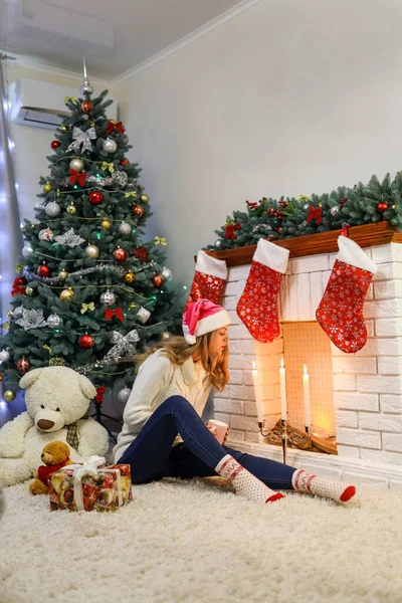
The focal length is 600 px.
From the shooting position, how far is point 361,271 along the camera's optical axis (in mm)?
2520

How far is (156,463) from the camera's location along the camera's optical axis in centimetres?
253

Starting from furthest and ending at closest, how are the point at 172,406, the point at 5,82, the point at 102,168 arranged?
the point at 5,82
the point at 102,168
the point at 172,406

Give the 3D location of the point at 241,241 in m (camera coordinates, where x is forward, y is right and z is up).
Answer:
(3.19, 0.22, 0.32)

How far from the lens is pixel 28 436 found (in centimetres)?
307

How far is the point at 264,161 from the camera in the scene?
3.53 m

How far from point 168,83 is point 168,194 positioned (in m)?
0.78

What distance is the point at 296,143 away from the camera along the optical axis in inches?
132

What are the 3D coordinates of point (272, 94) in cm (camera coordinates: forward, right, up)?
(349, 42, 120)

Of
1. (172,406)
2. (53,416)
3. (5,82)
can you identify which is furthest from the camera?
(5,82)

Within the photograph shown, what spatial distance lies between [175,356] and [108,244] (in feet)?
3.65

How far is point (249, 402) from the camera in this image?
3.14 meters

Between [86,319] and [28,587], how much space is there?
189 cm

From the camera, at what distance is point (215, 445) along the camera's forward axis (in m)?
2.32

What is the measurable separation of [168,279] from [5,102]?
175 centimetres

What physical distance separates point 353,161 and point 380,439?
139cm

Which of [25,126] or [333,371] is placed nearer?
[333,371]

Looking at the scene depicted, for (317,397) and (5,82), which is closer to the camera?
(317,397)

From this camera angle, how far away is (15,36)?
12.9 ft

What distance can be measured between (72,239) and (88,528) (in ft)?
5.93

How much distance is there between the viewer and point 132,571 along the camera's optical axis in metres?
1.66

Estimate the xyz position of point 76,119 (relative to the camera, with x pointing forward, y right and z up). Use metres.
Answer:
(3.64, -0.75, 1.10)

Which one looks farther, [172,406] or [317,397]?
[317,397]
